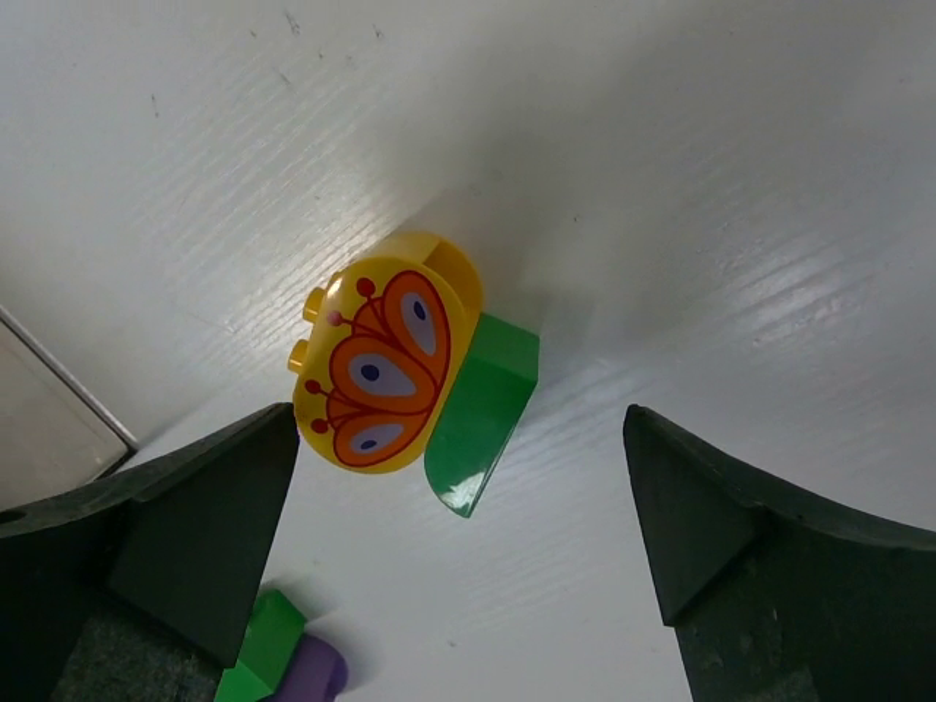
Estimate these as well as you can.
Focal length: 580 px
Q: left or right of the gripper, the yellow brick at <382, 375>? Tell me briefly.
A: Left.
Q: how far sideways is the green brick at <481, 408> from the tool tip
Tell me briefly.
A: Estimate: 0.6cm to the right.
